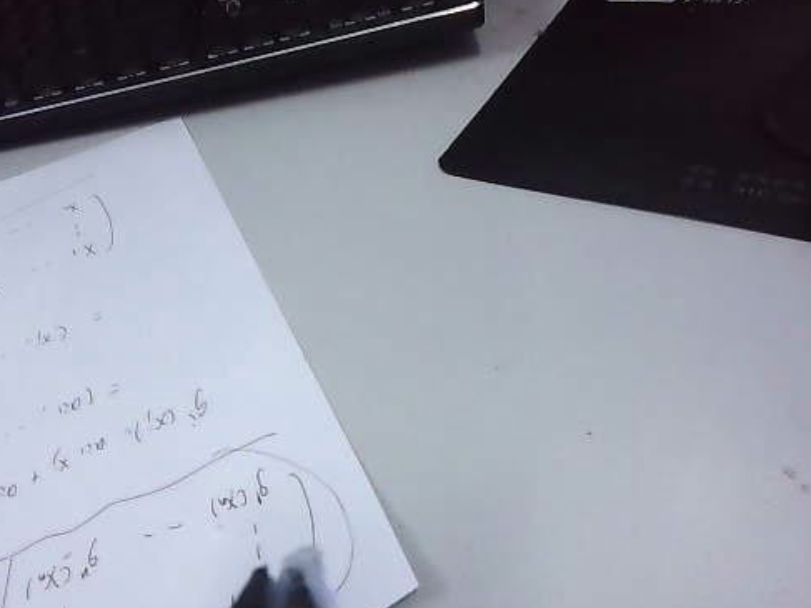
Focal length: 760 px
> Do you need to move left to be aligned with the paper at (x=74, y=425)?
yes
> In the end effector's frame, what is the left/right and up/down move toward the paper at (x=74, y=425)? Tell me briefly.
Move 0.09 m to the left and 0.10 m down.
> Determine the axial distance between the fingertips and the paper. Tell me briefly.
I'd say 0.13 m.
